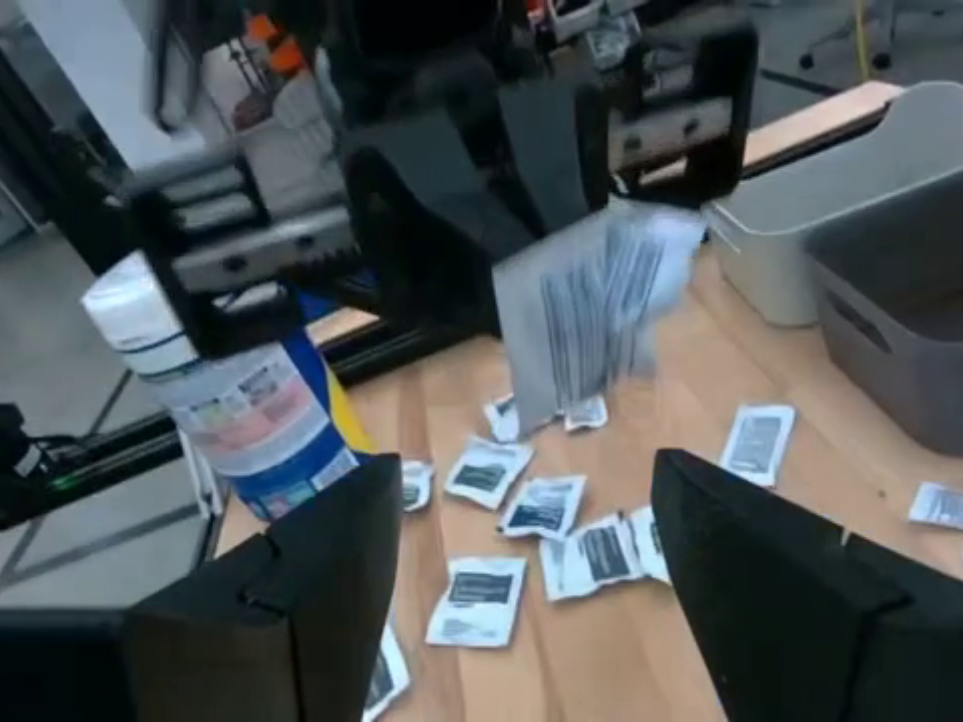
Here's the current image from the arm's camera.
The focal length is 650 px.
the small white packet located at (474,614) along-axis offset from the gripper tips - 0.193 m
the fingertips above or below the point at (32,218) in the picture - below
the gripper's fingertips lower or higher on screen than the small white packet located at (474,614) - higher
